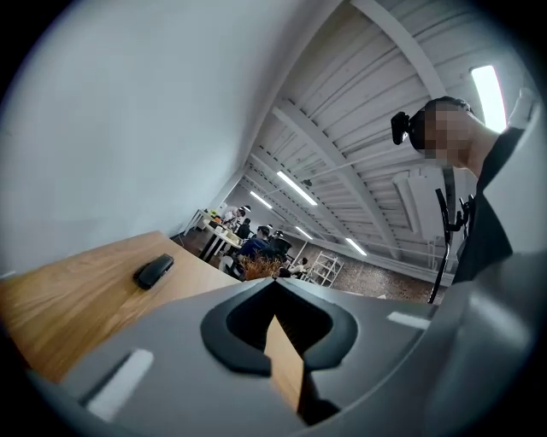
Prompt: How far away from the viewer does the spot at pixel (254, 131) sit? (in feet) Format: JSON
Response: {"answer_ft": 7.4}

Prompt: How far off is the spot at pixel (208, 246) from whoever took this picture? (in feet) Format: JSON
Response: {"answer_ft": 6.9}

Prompt: Compute the depth of the spot at pixel (314, 177) in camera coordinates. (in feet) Format: JSON
Response: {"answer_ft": 10.7}

Prompt: Give an estimate of the distance between the spot at pixel (314, 177) and the spot at pixel (208, 246). (in feet) Format: JSON
Response: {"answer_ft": 9.7}

Prompt: Depth reading at the spot at pixel (214, 178)? (in feet) Format: JSON
Response: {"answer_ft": 8.2}

